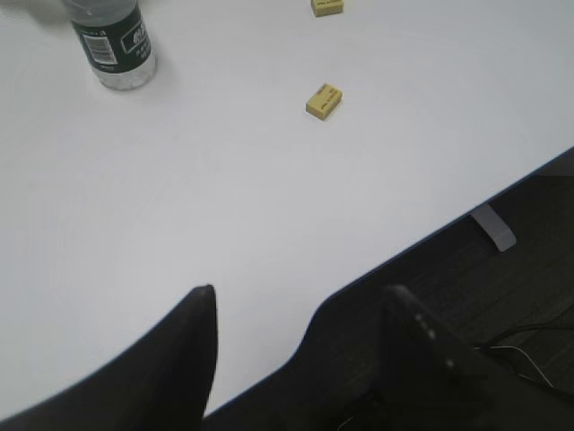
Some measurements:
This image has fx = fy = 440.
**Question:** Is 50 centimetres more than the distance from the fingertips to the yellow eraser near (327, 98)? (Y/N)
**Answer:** Y

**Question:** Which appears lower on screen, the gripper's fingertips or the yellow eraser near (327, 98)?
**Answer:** the gripper's fingertips

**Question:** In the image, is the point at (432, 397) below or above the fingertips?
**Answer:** below

